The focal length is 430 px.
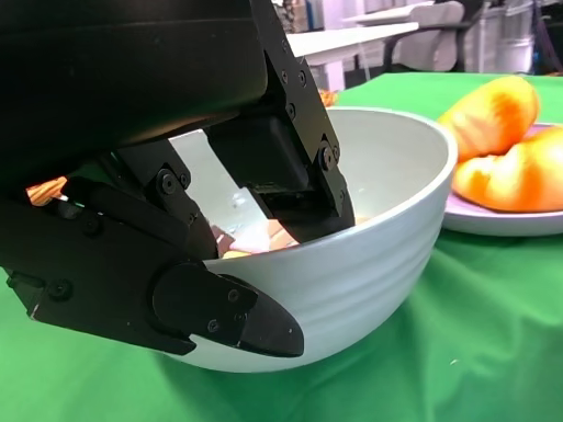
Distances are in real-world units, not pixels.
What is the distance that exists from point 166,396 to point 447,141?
0.628 ft

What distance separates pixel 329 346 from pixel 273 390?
4.2cm

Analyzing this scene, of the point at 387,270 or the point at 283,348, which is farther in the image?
the point at 387,270

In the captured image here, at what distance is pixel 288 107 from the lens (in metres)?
0.133

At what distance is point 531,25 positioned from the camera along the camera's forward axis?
7.641 ft

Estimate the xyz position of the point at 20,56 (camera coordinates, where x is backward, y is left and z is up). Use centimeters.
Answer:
(-6.2, 3.8, 2.2)

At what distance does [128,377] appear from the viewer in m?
0.228

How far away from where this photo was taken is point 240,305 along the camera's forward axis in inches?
4.94

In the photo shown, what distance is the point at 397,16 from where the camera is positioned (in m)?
2.281

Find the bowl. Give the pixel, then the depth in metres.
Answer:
(379,229), 0.155 metres

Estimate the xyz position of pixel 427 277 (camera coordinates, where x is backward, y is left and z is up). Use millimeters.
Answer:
(-262, -89, -41)

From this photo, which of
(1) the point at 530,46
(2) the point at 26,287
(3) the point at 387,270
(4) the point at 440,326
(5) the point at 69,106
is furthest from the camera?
(1) the point at 530,46

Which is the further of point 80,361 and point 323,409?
point 80,361

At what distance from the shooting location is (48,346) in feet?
0.858

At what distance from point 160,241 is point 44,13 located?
5.9cm

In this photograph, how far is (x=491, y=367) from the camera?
202mm

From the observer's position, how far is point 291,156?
0.143 m

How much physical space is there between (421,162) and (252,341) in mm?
167
